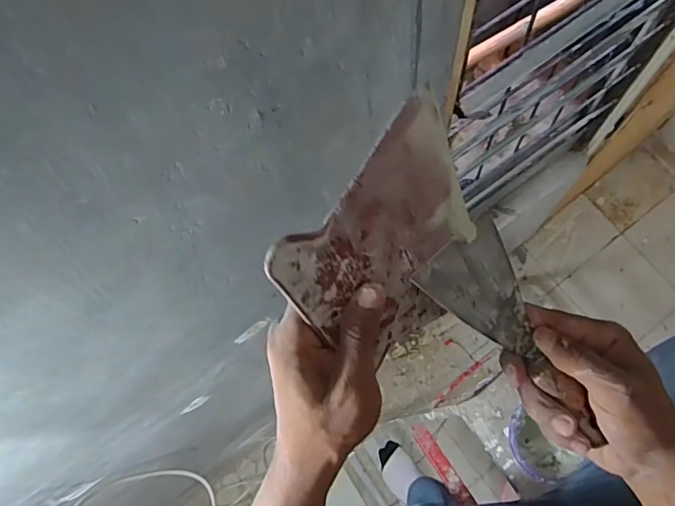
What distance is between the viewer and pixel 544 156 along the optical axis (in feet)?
4.77

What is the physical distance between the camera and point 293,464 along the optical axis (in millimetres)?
304

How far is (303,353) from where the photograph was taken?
285 mm

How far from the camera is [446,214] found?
0.31 metres

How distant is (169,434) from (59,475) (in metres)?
0.23

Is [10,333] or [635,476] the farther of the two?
[10,333]

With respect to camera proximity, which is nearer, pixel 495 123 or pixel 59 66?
pixel 59 66

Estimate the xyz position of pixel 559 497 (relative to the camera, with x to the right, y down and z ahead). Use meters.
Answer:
(0.259, 0.283, 0.564)

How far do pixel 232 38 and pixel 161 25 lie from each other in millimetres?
43

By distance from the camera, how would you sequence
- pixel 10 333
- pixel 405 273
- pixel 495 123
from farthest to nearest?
pixel 495 123 → pixel 10 333 → pixel 405 273

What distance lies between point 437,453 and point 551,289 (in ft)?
4.80

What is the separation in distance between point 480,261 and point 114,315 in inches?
12.70

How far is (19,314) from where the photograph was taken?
0.38 meters

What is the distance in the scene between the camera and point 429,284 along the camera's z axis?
1.040 feet

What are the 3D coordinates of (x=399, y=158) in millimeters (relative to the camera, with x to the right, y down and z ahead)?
(34, -50, 265)

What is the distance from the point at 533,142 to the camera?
1.40m

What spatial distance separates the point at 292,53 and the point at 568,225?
91.05 inches

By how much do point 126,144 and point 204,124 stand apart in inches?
2.05

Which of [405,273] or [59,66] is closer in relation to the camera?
[59,66]

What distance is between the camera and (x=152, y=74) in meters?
0.28

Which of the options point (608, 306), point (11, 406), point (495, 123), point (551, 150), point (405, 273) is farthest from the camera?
point (608, 306)

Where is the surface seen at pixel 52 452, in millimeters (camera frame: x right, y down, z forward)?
(-349, 248, 663)

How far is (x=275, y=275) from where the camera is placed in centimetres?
25.3
